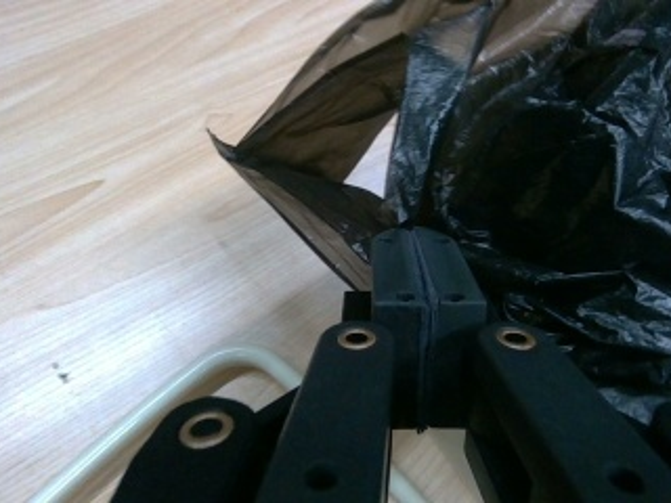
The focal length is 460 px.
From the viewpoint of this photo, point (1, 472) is 0.200 m away.
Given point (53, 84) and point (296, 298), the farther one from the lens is point (53, 84).
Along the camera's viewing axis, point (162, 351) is 0.225 m out.
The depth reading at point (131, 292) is 0.236 m.
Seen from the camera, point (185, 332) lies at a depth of 0.230 m.
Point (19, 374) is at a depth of 0.216 m.
